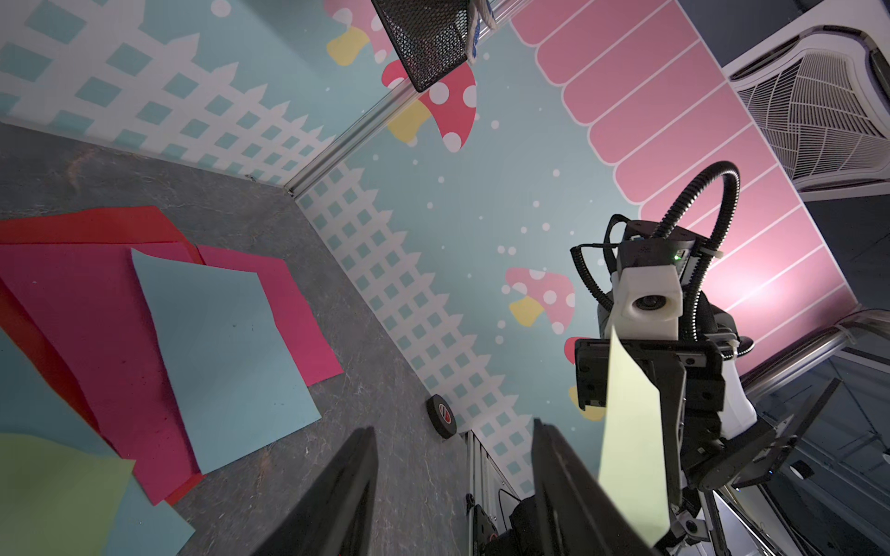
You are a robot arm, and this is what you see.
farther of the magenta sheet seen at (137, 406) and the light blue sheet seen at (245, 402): The light blue sheet.
